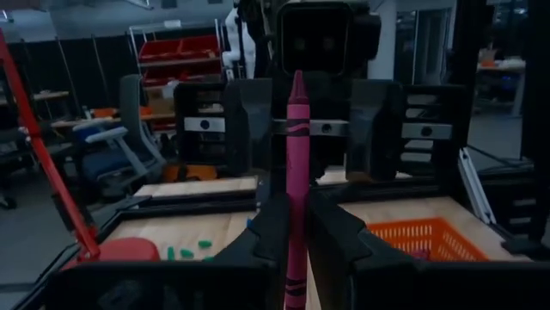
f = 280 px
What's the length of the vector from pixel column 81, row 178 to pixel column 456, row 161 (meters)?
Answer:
3.081 m.
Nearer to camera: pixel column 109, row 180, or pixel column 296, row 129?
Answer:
Pixel column 296, row 129.
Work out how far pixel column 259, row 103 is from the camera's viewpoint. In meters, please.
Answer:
0.159 m.
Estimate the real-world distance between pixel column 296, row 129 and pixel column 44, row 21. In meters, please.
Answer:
5.817 m.
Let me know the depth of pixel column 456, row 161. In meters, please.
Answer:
0.172 m.
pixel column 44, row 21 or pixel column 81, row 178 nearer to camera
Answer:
Pixel column 81, row 178.
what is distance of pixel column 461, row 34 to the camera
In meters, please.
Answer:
0.495 m.
